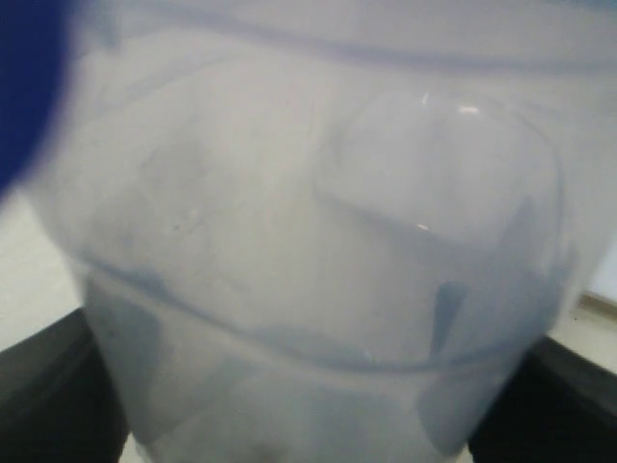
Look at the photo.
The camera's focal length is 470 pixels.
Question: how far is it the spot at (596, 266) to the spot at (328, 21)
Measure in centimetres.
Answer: Roughly 23.7 cm in a straight line.

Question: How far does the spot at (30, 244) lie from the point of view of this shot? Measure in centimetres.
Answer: 23.1 cm from the camera.

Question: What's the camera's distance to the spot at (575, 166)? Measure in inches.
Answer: Somewhere near 11.4 in.

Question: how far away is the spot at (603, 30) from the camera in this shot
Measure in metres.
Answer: Depth: 0.338 m.

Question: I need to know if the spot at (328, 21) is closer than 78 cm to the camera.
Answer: Yes

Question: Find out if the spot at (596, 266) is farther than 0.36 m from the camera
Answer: No

